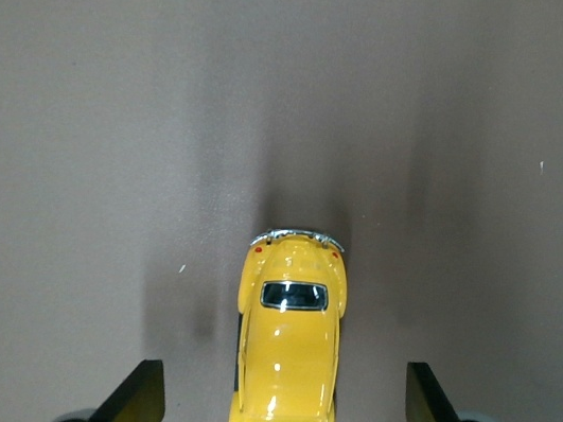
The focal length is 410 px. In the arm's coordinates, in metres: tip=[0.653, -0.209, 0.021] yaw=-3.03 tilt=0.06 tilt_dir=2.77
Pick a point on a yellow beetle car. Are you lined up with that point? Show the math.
Yellow beetle car: at (287, 352)
Spot straight below the gripper: (287, 369)
Gap right in the image ~ 0.000 m
Gap up in the image ~ 0.013 m
Image right, in the arm's axes = (cos(yaw), sin(yaw)) = (cos(-3.03), sin(-3.03)) = (-0.994, -0.111)
Image up, in the arm's axes = (-sin(yaw), cos(yaw)) = (0.111, -0.994)
Move = gap right * image right + gap up * image up = 0.000 * (-0.994, -0.111) + 0.013 * (0.111, -0.994) = (0.001, -0.013) m
New position = tip + move = (0.653, -0.209) + (0.001, -0.013) = (0.654, -0.222) m
Distance to move = sqrt(0.001**2 + (-0.013)**2) = 0.013 m
Lined up (within 0.02 m)? 0.013 < 0.02, so yes
